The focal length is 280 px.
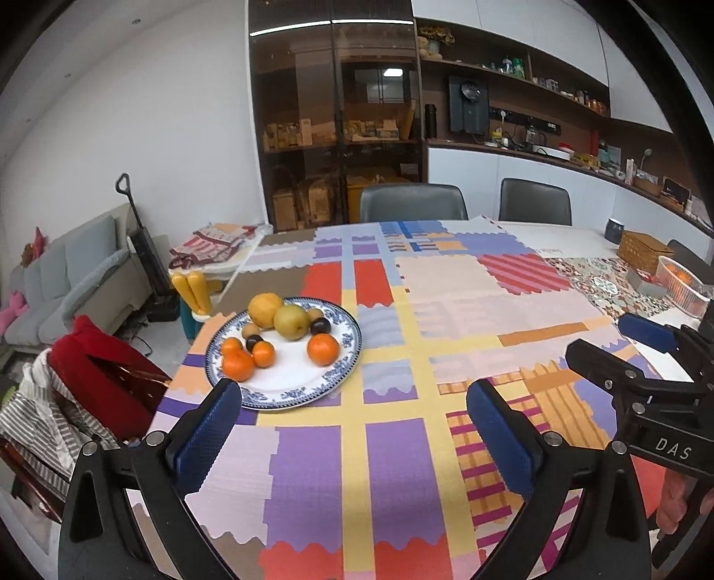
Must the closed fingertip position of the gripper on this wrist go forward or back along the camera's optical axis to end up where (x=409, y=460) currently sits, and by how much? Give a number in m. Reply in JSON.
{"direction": "forward", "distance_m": 0.091}

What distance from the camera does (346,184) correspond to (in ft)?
4.198

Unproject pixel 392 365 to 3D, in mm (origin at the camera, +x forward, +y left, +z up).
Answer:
(326, -47, -75)

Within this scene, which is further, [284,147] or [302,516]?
[284,147]

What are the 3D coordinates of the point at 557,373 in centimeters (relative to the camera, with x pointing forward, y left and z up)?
(27.7, -26.4, -9.1)

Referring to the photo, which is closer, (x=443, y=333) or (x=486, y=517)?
(x=486, y=517)

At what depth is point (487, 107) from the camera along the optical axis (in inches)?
47.61

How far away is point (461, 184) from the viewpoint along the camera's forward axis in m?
1.183

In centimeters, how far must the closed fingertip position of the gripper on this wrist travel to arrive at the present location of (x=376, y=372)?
19.4

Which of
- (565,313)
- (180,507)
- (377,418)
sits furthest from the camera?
(565,313)

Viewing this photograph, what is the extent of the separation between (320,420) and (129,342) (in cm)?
196.2

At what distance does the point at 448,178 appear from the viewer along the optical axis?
1166mm

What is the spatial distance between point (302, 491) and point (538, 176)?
1.659 meters

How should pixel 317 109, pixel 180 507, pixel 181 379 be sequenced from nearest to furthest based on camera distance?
pixel 180 507 < pixel 181 379 < pixel 317 109

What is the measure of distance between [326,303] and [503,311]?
284 mm

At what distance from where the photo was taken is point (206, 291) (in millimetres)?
1209

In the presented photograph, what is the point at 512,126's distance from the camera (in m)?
1.303

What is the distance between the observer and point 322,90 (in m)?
1.058

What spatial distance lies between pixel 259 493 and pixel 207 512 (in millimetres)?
59

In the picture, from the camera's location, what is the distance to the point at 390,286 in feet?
1.568

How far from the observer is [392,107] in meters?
1.193

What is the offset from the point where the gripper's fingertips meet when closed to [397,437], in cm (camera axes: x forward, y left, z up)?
(11.3, -4.2, -9.6)

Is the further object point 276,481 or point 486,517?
point 276,481

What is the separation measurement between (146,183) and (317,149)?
1279mm

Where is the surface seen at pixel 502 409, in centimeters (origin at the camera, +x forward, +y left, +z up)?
(8.2, -5.2, -3.7)

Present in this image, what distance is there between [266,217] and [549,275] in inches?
50.35

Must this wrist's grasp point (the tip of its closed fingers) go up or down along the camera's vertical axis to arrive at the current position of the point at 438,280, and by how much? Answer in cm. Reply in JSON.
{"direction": "up", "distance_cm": 7.7}
